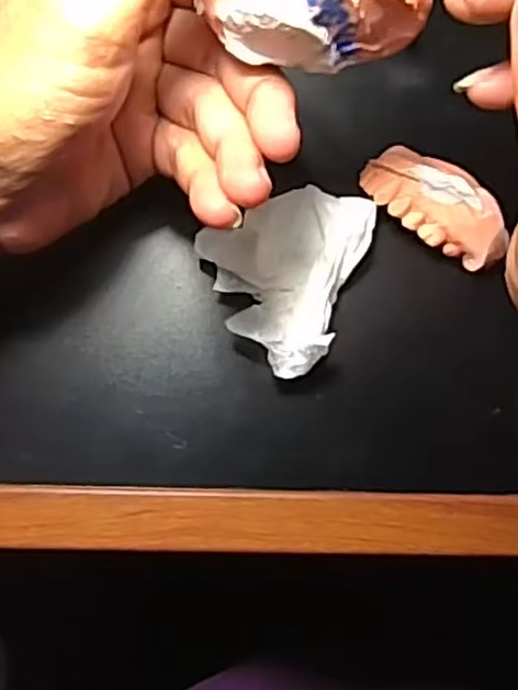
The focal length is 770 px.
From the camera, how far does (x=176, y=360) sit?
31.3 cm

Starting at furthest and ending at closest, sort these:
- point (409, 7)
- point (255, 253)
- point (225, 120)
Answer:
point (255, 253)
point (225, 120)
point (409, 7)

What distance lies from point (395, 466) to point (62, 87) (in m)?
0.204

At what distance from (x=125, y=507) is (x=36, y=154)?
0.505 feet

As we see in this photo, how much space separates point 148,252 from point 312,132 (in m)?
0.086

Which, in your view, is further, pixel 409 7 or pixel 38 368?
pixel 38 368

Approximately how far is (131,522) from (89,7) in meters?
0.194

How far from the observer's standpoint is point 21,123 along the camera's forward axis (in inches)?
7.78

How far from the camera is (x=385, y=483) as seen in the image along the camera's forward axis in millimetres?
321

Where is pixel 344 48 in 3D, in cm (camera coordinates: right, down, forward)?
(2.5, -8.6, 22.0)

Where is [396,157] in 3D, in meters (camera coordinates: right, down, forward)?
(0.055, -0.075, 0.304)

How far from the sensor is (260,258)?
0.970ft

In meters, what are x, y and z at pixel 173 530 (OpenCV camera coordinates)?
(-0.034, 0.073, 0.305)

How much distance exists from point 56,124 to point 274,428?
0.525ft

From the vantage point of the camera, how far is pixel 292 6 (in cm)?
20.1

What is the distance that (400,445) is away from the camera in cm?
32.1

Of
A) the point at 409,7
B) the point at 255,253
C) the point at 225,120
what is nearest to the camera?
the point at 409,7

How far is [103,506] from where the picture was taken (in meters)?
0.305

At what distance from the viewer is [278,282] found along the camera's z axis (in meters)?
0.301

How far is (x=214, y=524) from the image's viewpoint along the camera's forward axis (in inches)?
12.04

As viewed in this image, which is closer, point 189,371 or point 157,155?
point 157,155

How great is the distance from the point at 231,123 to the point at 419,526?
17.8cm

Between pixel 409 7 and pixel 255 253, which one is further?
pixel 255 253
